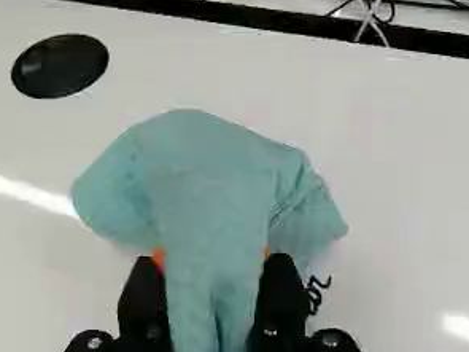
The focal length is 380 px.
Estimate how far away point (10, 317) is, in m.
0.216
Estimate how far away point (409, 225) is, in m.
0.239
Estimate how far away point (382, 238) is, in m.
0.235
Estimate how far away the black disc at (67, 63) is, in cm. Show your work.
True span ~ 8.4 cm
Endpoints: (15, 84), (105, 48)
Apparent span = sqrt((105 - 15)**2 + (84 - 48)**2) = 97 px
Distance from the camera = focal length * true span / apparent span = 380 * 8.4 / 97 = 32.9 cm
